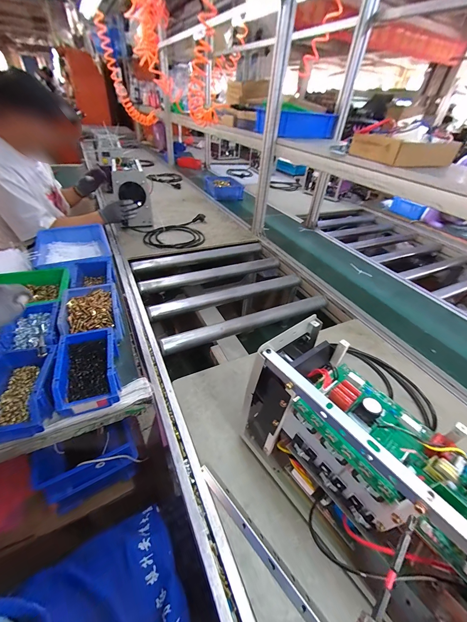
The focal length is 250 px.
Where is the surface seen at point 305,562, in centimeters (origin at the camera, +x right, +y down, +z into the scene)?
(10.3, 36.0, 36.4)

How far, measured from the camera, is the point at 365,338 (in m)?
0.733

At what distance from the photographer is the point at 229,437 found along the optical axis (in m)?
0.488

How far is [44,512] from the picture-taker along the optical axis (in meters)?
0.652

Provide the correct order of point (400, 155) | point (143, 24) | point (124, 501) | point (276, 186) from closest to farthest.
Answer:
point (400, 155) → point (124, 501) → point (143, 24) → point (276, 186)

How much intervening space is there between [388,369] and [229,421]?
42.0 cm

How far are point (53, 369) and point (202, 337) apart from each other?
14.31 inches

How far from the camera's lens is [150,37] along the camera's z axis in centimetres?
174.6

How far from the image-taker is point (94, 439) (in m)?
0.673

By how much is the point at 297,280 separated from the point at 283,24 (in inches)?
32.14

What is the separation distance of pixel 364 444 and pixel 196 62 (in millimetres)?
1465

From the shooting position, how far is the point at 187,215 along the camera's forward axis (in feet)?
4.946

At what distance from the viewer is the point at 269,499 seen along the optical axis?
42.1cm

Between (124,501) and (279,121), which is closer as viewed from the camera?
(124,501)

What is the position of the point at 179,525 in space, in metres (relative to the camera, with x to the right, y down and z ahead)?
(-0.106, 0.417, 0.495)

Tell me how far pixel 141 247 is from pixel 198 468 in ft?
3.024

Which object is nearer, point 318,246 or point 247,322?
point 247,322

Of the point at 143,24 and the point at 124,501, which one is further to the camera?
the point at 143,24

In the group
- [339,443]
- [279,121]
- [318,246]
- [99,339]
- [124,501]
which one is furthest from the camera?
[318,246]

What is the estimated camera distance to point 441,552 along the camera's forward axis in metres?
0.234

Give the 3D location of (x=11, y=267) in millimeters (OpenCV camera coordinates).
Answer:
(-769, -152, 880)

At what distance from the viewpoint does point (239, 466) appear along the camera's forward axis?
0.452 metres

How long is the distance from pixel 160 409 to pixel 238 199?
1629 mm
